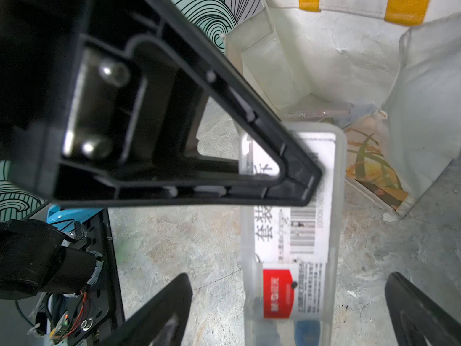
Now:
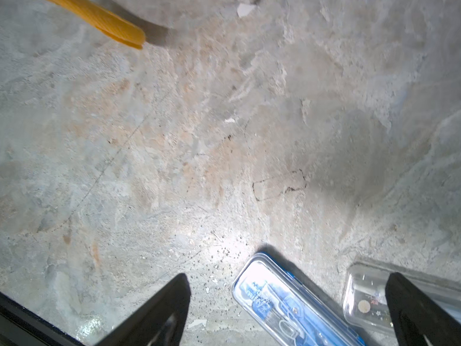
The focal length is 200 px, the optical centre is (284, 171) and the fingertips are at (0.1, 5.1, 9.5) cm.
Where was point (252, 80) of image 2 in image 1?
[380, 271]
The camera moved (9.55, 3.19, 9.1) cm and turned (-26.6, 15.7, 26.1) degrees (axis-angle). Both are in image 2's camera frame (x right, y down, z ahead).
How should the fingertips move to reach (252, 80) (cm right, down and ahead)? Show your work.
Match in image 1: (380, 271)
Lens distortion: small
With the camera's turn undone = (380, 271) rotated by (26.6, -15.7, -26.1) degrees = (325, 137)
Shift in x = 325 - 252 = 73 px
Pixels from centre = 325 - 284 = 41 px
Depth = (focal length × move right - pixels from centre × move ahead) / shift = (200 × 9.55 - 41 × 9.1) / 73 = (1910 - 373.1) / 73 = 1536.9 / 73 = 21.1 cm
Right of the camera ≈ -3.4 cm
Down from the camera ≈ -9.0 cm
Offset = (right, down, depth) - fingertips = (-3.4, -9.0, 21.1) - (0.1, 5.1, 9.5) = (-3.5, -14.1, 11.6) cm
Between the fingers? no
